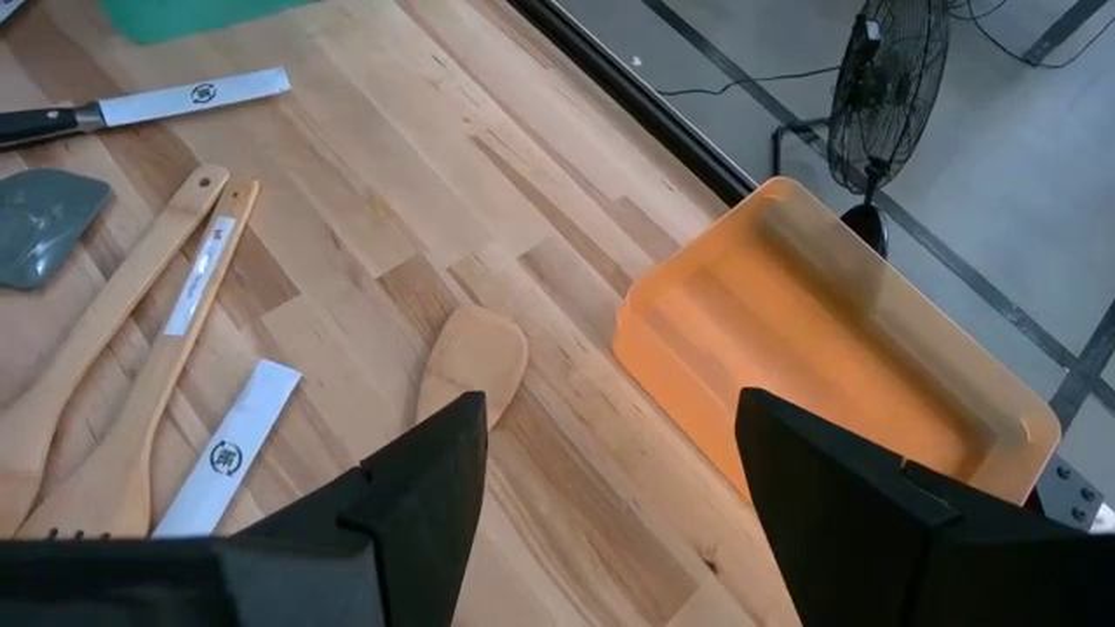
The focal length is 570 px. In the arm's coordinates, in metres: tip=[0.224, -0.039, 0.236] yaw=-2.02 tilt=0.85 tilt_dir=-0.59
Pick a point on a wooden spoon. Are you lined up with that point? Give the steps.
Wooden spoon: at (478, 356)
Spot straight below the gripper: (519, 542)
Error right in the picture ≈ -0.032 m
Error up in the picture ≈ 0.117 m
Picture right, in the arm's axes = (cos(yaw), sin(yaw)) = (cos(-2.02), sin(-2.02)) = (-0.434, -0.901)
Picture up, in the arm's axes = (-sin(yaw), cos(yaw)) = (0.901, -0.434)
Move = error right × picture right + error up × picture up = -0.032 × (-0.434, -0.901) + 0.117 × (0.901, -0.434) = (0.119, -0.022) m
Goal = tip + move = (0.224, -0.039) + (0.119, -0.022) = (0.343, -0.061) m
Distance to move = √(0.119² + (-0.022)²) = 0.121 m
Lined up (within 0.02 m)? 0.121 ≥ 0.02, so no
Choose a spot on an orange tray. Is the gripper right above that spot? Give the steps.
Orange tray: at (776, 310)
Spot straight below the gripper: (519, 542)
Error right in the picture ≈ 0.195 m
Error up in the picture ≈ 0.173 m
Picture right, in the arm's axes = (cos(yaw), sin(yaw)) = (cos(-2.02), sin(-2.02)) = (-0.434, -0.901)
Picture up, in the arm's axes = (-sin(yaw), cos(yaw)) = (0.901, -0.434)
Move = error right × picture right + error up × picture up = 0.195 × (-0.434, -0.901) + 0.173 × (0.901, -0.434) = (0.071, -0.251) m
Goal = tip + move = (0.224, -0.039) + (0.071, -0.251) = (0.295, -0.290) m
Distance to move = √(0.071² + (-0.251)²) = 0.261 m
Lined up (within 0.02 m)? 0.261 ≥ 0.02, so no
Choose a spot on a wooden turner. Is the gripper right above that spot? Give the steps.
Wooden turner: at (98, 505)
Spot straight below the gripper: (519, 542)
Error right in the picture ≈ -0.223 m
Error up in the picture ≈ 0.011 m
Picture right, in the arm's axes = (cos(yaw), sin(yaw)) = (cos(-2.02), sin(-2.02)) = (-0.434, -0.901)
Picture up, in the arm's axes = (-sin(yaw), cos(yaw)) = (0.901, -0.434)
Move = error right × picture right + error up × picture up = -0.223 × (-0.434, -0.901) + 0.011 × (0.901, -0.434) = (0.107, 0.196) m
Goal = tip + move = (0.224, -0.039) + (0.107, 0.196) = (0.331, 0.157) m
Distance to move = √(0.107² + 0.196²) = 0.223 m
Lined up (within 0.02 m)? 0.223 ≥ 0.02, so no
